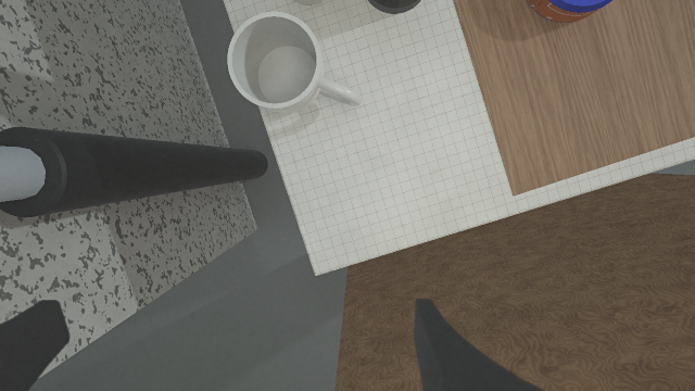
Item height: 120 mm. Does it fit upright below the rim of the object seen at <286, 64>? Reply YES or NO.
NO

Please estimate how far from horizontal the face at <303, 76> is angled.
0°

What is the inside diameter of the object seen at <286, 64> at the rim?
70 mm

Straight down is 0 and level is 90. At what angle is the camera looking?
5°

